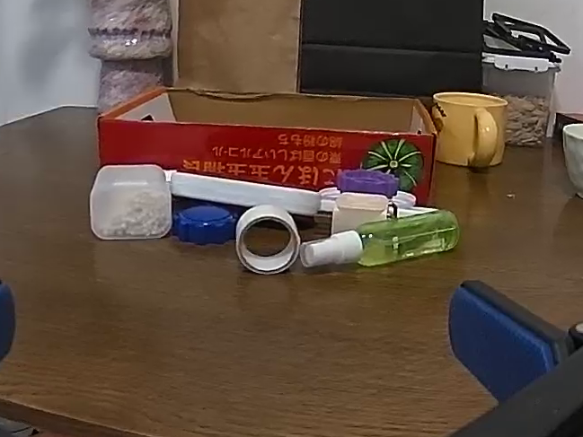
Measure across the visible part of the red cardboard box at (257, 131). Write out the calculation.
True size: about 33.5 cm
Edges: (102, 114), (434, 152)
Size in the image = sqrt((434 - 102)^2 + (152 - 114)^2) = 334 px
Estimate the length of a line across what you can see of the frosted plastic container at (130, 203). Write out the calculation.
True size: about 6.7 cm
Edges: (89, 201), (171, 201)
Size in the image = 171 - 89 = 82 px
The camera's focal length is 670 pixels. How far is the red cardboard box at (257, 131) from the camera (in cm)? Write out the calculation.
Depth = focal length * true size / size in the image = 670 * 33.5 / 334 = 67.2 cm
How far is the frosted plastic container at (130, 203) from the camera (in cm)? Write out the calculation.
Depth = focal length * true size / size in the image = 670 * 6.7 / 82 = 54.7 cm
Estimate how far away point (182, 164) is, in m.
0.650
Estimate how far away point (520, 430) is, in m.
0.063
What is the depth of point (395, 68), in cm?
90.3
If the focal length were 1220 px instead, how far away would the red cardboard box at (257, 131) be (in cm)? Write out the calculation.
Depth = focal length * true size / size in the image = 1220 * 33.5 / 334 = 122.4 cm
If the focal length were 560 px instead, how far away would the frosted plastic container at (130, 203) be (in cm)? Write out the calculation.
Depth = focal length * true size / size in the image = 560 * 6.7 / 82 = 45.8 cm
